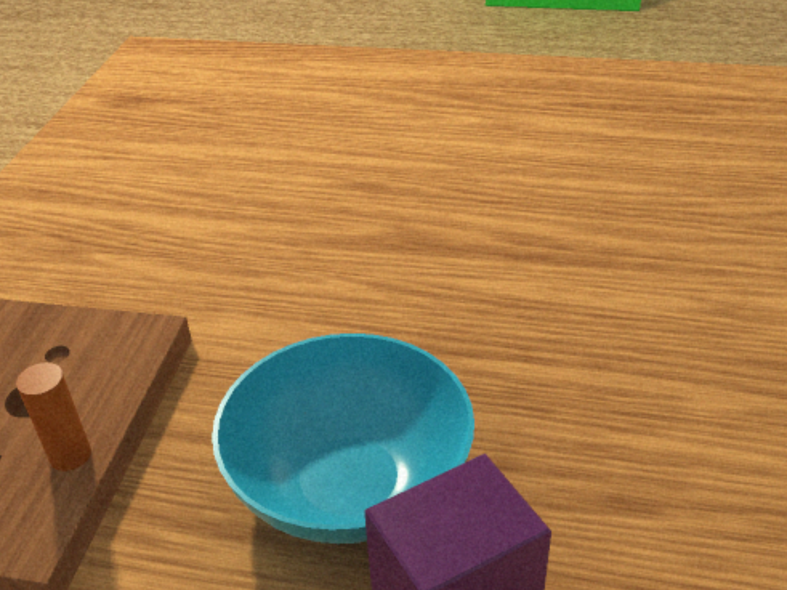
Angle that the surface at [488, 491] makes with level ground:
0 degrees
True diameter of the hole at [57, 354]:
1.7 centimetres
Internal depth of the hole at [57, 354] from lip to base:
0.6 centimetres
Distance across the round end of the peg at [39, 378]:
2.5 centimetres
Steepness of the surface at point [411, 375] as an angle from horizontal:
66 degrees
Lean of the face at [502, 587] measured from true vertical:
0 degrees
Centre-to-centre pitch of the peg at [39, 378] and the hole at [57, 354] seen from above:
9.4 centimetres
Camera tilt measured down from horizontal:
40 degrees
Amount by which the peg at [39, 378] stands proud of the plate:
6.4 centimetres
